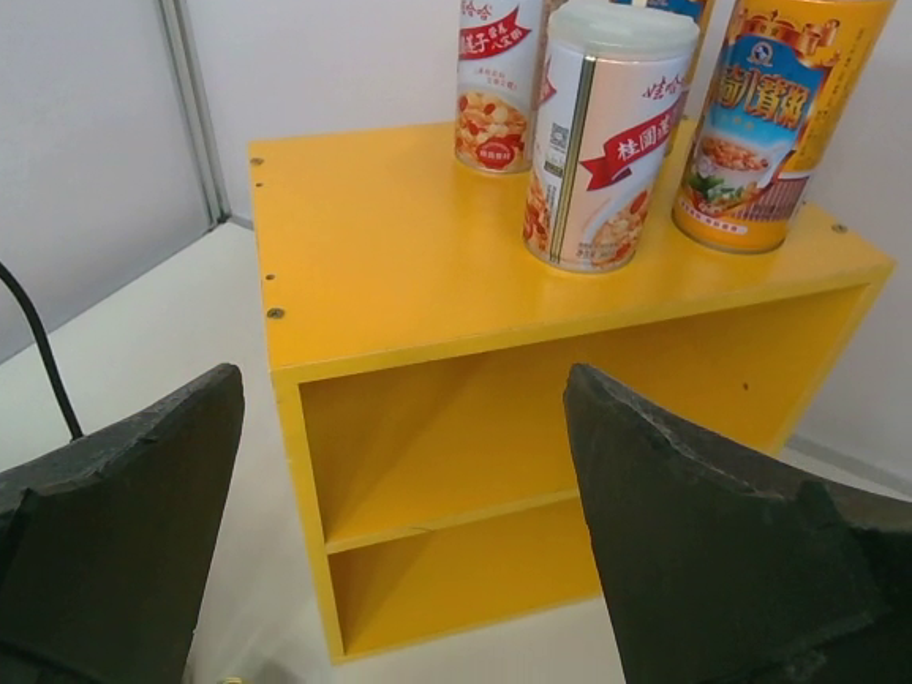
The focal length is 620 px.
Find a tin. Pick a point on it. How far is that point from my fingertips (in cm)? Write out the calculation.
Where the fingertips would meet: at (403, 374), depth ≈ 14.9 cm
Tin: at (618, 59), depth ≈ 26.1 cm
Forward = object depth − fingertip depth = 26.1 − 14.9 = 11.2 cm
Right of the fingertips ≈ 9.0 cm
Down from the fingertips ≈ -12.1 cm
Distance = √(forward² + right² + down²) = √(11.2² + 9.0² + (-12.1)²) = 18.8 cm
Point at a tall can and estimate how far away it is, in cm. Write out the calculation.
Pixel: (814, 0)
Edges: (719, 61), (838, 117)
Apparent size = √((838 − 719)² + (117 − 61)²) = 132 px
Real size ≈ 6.2 cm
Depth = focal length × real size / apparent size = 620 × 6.2 / 132 = 29.1 cm
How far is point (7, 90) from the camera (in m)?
0.719
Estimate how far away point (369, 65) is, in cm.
73.9
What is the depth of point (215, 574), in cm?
55.9
